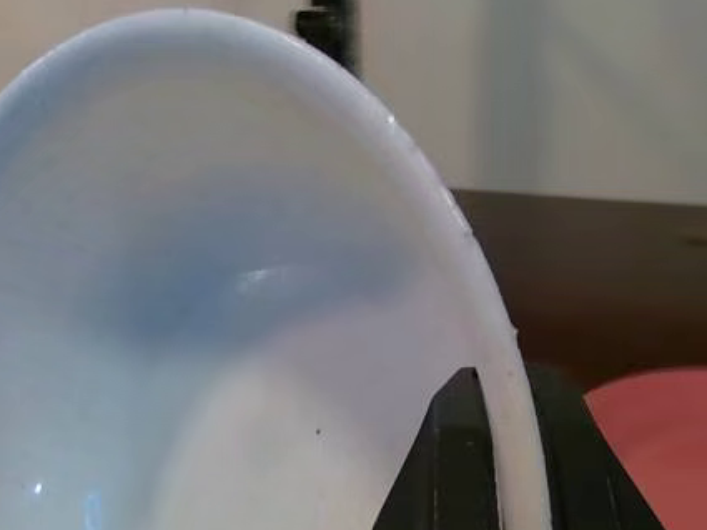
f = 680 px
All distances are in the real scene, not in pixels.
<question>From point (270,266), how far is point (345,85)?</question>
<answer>64 mm</answer>
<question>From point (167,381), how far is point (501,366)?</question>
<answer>99 mm</answer>
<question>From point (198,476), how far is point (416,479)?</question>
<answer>84 mm</answer>
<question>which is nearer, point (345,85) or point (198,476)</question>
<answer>point (345,85)</answer>
